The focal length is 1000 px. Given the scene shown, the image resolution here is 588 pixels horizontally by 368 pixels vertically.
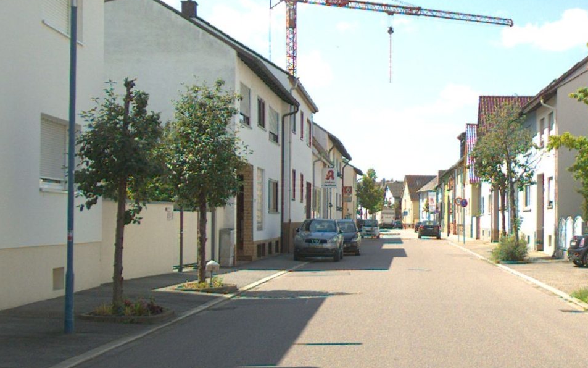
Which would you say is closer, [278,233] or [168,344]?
[168,344]

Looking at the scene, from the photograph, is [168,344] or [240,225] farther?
[240,225]

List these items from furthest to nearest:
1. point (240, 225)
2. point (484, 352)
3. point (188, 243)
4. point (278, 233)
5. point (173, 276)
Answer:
point (278, 233), point (240, 225), point (188, 243), point (173, 276), point (484, 352)

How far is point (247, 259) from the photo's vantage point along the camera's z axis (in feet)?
119

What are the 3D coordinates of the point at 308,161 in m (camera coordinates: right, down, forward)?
(0.83, -1.17, 54.79)

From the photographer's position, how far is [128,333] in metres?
14.0

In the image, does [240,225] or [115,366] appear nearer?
[115,366]

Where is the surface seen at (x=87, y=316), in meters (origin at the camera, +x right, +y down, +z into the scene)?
(-3.06, 1.89, 15.32)

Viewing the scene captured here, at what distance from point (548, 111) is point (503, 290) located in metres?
22.8

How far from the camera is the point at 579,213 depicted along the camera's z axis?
4079 centimetres

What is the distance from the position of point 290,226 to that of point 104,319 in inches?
1182

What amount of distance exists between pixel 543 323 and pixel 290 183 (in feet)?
97.3

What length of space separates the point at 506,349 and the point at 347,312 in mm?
5111

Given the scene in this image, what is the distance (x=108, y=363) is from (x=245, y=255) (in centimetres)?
2497

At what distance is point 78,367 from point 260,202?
27.3 m

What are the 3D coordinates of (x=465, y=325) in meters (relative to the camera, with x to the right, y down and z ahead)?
(2.59, 2.04, 14.90)

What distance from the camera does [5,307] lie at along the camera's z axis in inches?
637

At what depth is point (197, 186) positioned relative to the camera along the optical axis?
22.0 metres

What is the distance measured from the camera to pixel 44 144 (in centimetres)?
1871

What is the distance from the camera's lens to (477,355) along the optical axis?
1145 cm

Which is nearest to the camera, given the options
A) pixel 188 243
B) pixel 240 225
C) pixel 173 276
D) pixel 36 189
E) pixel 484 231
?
pixel 36 189

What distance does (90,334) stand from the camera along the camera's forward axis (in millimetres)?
13690

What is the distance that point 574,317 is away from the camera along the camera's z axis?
54.0 feet
